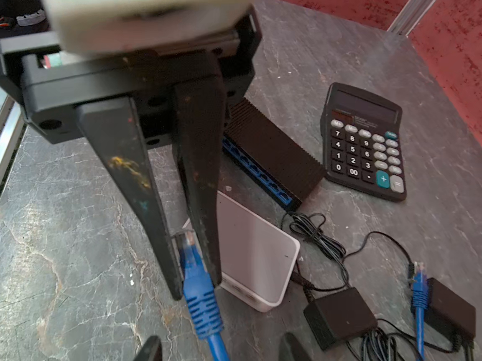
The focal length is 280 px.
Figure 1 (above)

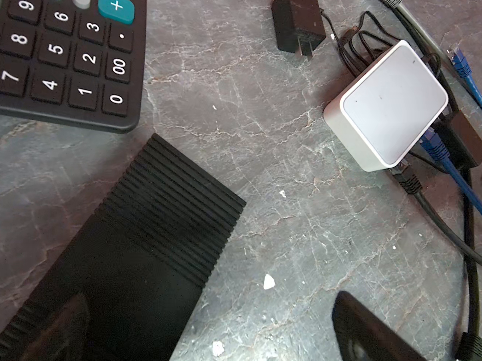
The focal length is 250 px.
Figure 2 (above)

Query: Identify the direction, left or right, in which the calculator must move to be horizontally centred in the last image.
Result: right
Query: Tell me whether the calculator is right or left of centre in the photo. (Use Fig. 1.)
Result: right
